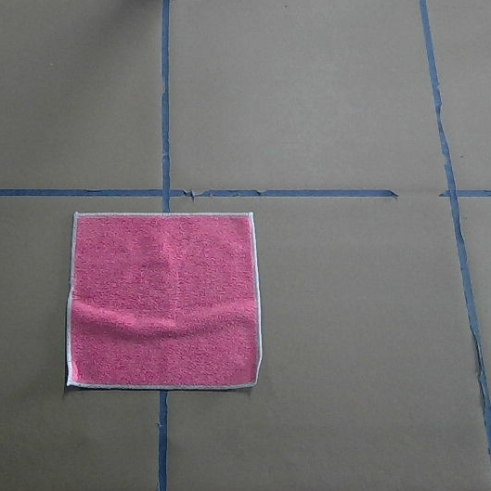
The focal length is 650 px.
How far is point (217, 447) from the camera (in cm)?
78.1
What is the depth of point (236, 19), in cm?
100.4
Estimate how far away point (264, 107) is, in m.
0.95
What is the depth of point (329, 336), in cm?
82.7
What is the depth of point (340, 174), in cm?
90.7
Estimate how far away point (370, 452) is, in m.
0.78
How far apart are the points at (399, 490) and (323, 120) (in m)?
0.51
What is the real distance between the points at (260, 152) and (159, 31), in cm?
25.4
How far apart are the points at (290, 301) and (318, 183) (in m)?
0.18
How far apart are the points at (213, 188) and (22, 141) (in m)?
0.28
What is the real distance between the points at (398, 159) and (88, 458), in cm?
58.7
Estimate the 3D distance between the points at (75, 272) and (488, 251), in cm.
55.0
